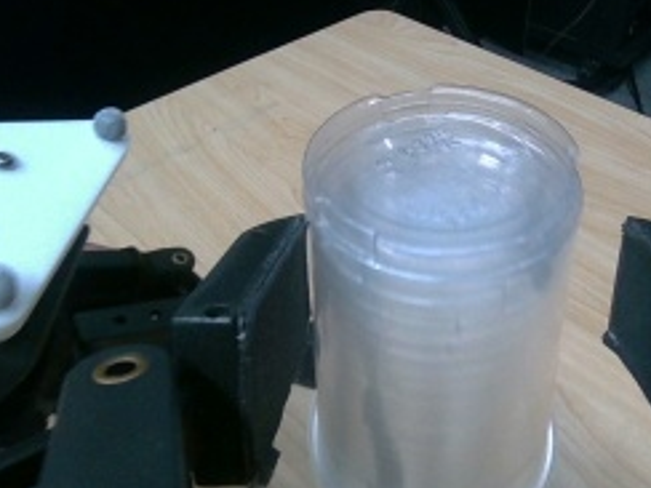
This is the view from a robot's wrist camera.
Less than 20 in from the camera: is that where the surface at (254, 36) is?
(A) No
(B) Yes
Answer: A
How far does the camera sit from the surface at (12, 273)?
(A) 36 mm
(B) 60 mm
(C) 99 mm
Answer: C
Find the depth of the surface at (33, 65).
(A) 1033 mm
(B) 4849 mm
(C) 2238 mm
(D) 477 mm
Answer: A
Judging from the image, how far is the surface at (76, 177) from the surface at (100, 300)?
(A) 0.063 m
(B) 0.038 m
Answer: A
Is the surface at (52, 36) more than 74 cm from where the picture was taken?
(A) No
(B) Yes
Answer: B
